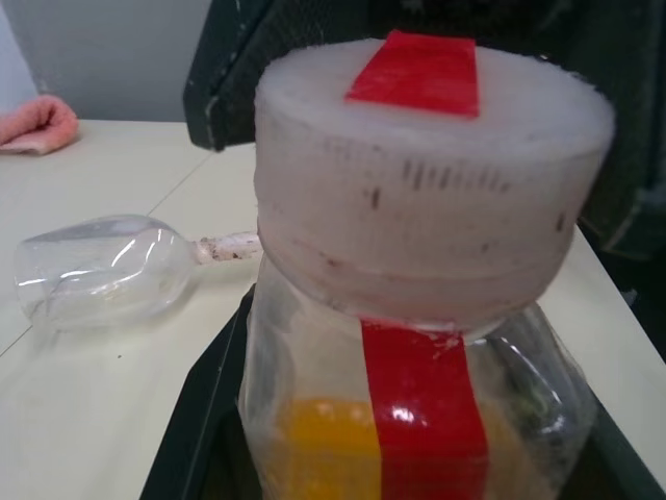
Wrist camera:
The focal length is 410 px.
How far is the surface at (x=252, y=456) from where the picture was taken? Report lengths in cm. Digits only. -> 6.0
Tell me how far it is between the surface at (x=291, y=41) and the surface at (x=17, y=414). Report lengths in cm. Digits only. -> 24.7
The surface at (x=124, y=295) — depth? Report lengths in cm. Digits only. -> 24.2
Of the surface at (x=119, y=233) and the surface at (x=291, y=41), which sits deeper in the scene? -> surface at (x=119, y=233)
Say the depth of the surface at (x=17, y=414). Report lengths in cm. Digits only. -> 21.1
Estimate the distance that separates the surface at (x=51, y=402) and the surface at (x=252, y=456). Report lengths in cm. Digits only. -> 21.5
What's the distance to the surface at (x=19, y=44) from the camera position? Report lengths in cm. Digits only. -> 66.2
